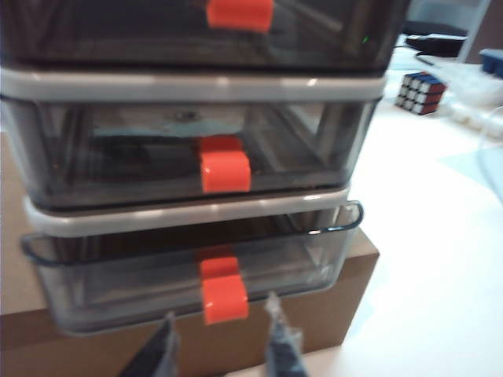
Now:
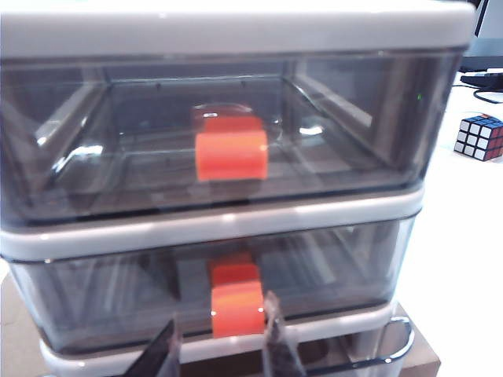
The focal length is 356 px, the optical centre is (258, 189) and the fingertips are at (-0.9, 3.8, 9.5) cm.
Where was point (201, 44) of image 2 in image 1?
out of view
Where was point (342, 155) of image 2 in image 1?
[316, 47]
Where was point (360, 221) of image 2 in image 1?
[334, 99]
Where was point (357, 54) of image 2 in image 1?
out of view
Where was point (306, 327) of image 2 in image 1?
[275, 201]
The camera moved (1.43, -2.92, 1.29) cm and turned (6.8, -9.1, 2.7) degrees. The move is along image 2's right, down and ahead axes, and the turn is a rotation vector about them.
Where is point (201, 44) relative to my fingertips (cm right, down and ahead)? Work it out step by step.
Match in image 1: out of view, so can't triangulate
Estimated depth ≈ 8.9 cm
Right of the camera = (x − centre x) × depth ÷ focal length = (201 − 258) × 8.9 ÷ 356 = -1.4 cm
Down from the camera = (y − centre y) × depth ÷ focal length = (44 − 189) × 8.9 ÷ 356 = -3.6 cm
Offset = (right, down, depth) − fingertips = (-1.4, -3.6, 8.9) − (-0.9, 3.8, 9.5) = (-0.5, -7.4, -0.6) cm
Between the fingers? no
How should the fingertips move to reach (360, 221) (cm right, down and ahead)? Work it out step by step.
Match in image 1: (334, 99)
Lens distortion: small
With the camera's turn undone = (334, 99) rotated by (-6.8, 9.1, -2.7) degrees = (390, 135)
Disparity in y = 135 − 221 = -86 px
Pixels from centre = 135 − 189 = -54 px
Depth = (focal length × move down − pixels from centre × move ahead) ÷ disparity = (356 × (-2.92) − (-54) × 1.29) ÷ (-86) = (-1039.52 − (-69.66)) ÷ (-86) = -969.86 ÷ (-86) = 11.3 cm
Right of the camera = (x − centre x) × depth ÷ focal length = (360 − 258) × 11.3 ÷ 356 = 3.2 cm
Down from the camera = (y − centre y) × depth ÷ focal length = (221 − 189) × 11.3 ÷ 356 = 1.0 cm
Offset = (right, down, depth) − fingertips = (3.2, 1.0, 11.3) − (-0.9, 3.8, 9.5) = (4.1, -2.8, 1.8) cm
Between the fingers? no
